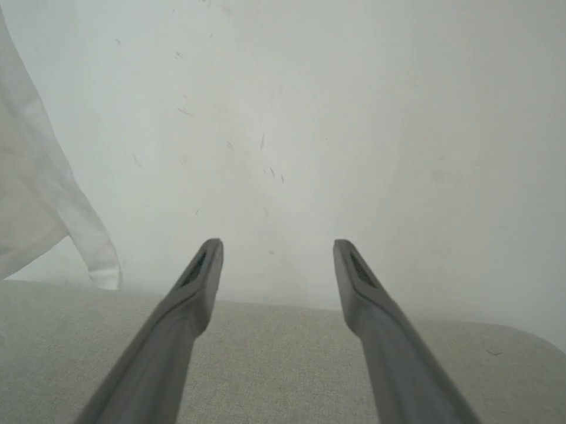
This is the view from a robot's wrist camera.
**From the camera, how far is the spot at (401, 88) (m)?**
0.455

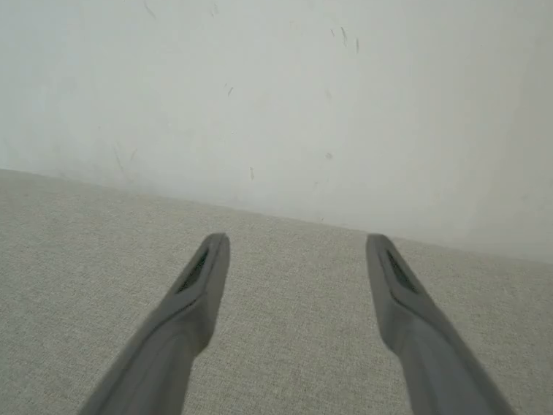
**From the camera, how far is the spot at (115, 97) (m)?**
0.596

